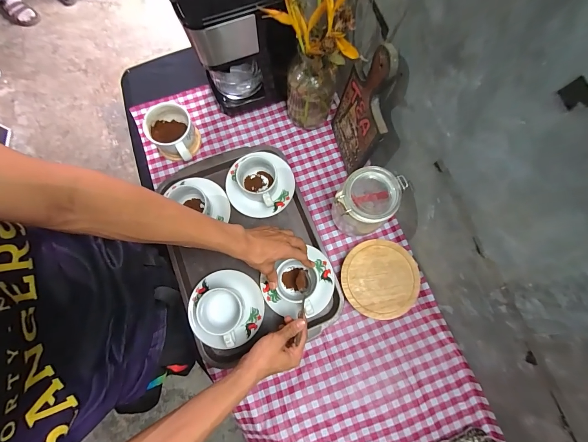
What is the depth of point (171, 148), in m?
0.589
